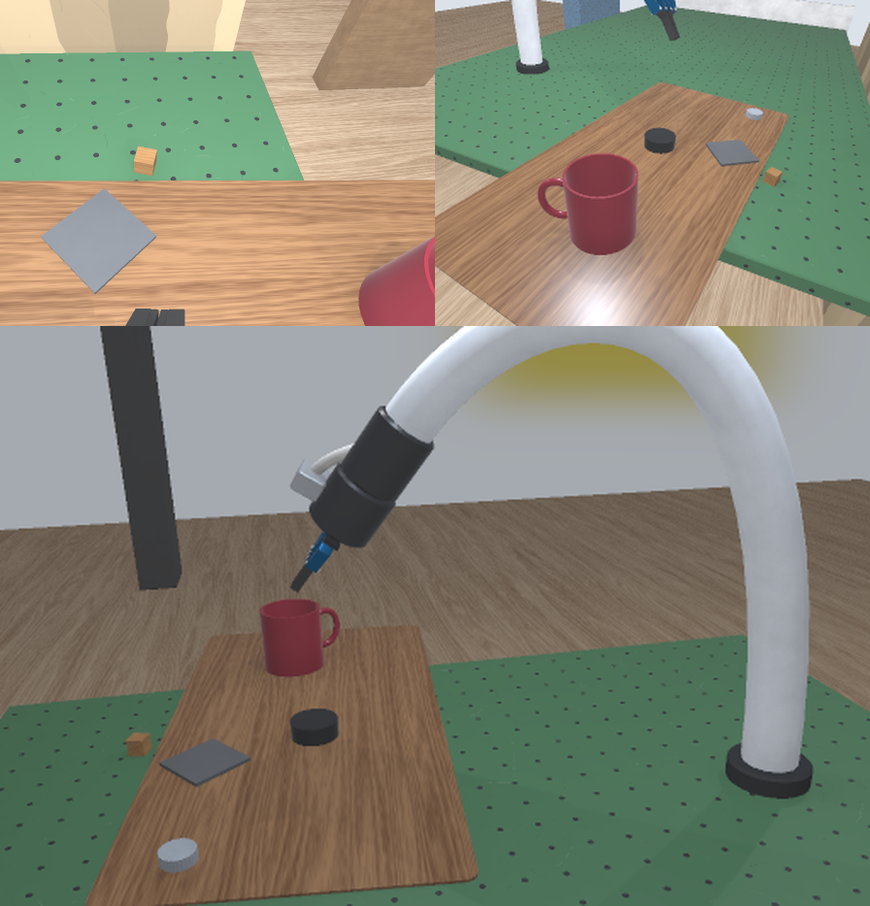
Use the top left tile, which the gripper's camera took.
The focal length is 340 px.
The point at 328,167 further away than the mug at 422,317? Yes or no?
Yes
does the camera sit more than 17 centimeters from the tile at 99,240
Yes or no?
Yes
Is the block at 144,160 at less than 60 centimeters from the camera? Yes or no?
Yes
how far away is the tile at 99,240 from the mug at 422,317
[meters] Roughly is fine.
Around 0.27 meters
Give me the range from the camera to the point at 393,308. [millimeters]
Around 279 millimeters
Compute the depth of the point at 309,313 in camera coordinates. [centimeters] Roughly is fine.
Around 31 centimeters
